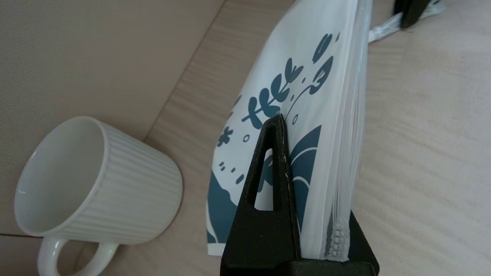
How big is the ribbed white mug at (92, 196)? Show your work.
Physical size ~ 11.7 cm
Endpoints: (50, 132), (124, 244)
Apparent size = sqrt((124 - 50)**2 + (244 - 132)**2) = 134 px
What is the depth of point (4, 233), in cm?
24.5
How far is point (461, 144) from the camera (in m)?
0.206
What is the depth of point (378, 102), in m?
0.242
